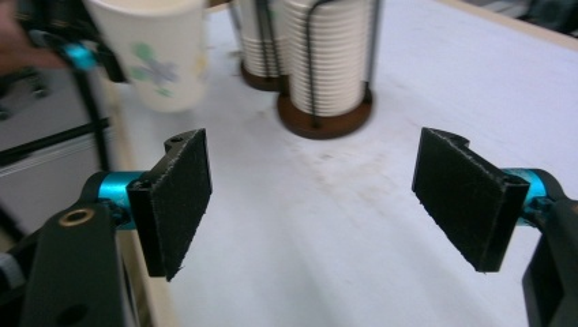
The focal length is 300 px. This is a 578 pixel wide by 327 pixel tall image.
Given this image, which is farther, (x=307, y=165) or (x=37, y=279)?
(x=307, y=165)

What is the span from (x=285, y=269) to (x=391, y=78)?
256mm

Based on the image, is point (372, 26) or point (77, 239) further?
point (372, 26)

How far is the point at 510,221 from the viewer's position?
7.3 cm

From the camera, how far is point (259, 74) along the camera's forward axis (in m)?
0.357

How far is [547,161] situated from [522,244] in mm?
92

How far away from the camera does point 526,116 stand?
11.25 inches

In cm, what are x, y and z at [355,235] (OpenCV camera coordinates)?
(5.0, 5.4, 22.1)

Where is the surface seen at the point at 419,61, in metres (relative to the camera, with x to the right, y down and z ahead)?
(0.162, -0.126, 0.366)

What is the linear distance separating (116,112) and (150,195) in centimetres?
34.5

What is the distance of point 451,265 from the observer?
7.83 inches

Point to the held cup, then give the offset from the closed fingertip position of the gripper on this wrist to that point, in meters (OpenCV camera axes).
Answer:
(153, 52), offset (-0.086, -0.070, 0.055)

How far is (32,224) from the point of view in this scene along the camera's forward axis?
3.646ft

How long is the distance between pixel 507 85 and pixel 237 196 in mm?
311

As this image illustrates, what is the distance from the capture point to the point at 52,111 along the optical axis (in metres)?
1.587

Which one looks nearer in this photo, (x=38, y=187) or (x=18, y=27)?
(x=18, y=27)

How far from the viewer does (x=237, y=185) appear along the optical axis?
0.862 ft

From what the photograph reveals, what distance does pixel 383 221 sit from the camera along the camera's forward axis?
226 mm
